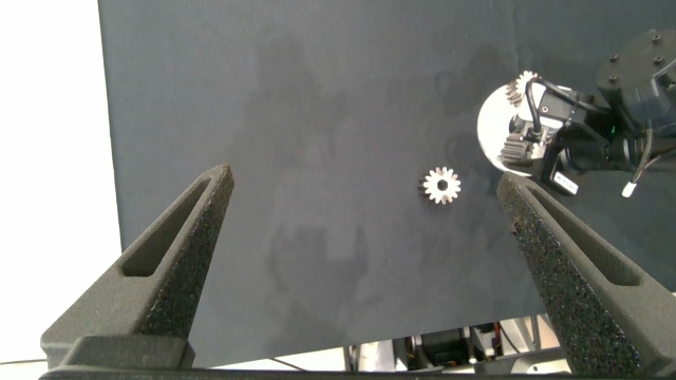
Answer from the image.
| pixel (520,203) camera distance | 114 mm |
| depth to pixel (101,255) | 448 mm |
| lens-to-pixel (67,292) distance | 441 mm |
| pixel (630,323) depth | 69 mm |
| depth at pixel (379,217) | 484 mm |
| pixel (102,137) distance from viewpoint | 460 mm |
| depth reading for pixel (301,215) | 475 mm |
